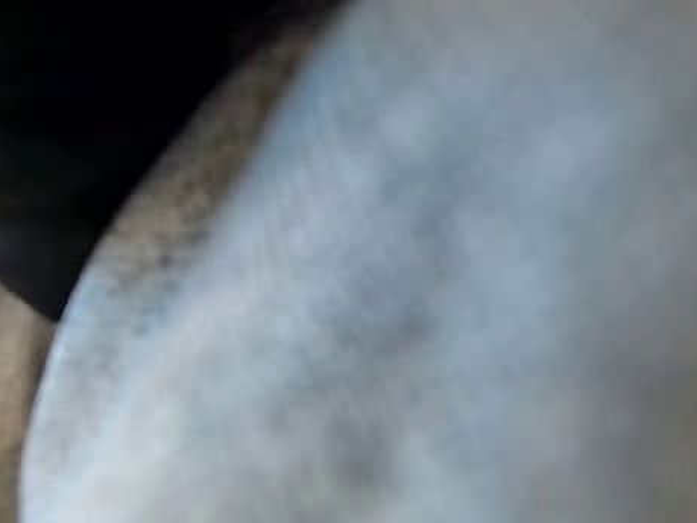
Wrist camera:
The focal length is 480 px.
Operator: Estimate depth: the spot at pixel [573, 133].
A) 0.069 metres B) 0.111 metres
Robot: A
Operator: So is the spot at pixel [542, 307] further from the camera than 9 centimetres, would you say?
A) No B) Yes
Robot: A
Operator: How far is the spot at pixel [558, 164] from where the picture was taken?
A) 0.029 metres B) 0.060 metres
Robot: B
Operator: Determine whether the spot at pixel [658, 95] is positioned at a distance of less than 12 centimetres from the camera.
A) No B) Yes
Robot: B
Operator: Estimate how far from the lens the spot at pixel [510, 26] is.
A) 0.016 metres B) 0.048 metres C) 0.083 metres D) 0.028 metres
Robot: C
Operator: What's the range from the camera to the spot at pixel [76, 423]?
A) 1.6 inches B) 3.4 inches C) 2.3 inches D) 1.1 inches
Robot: C
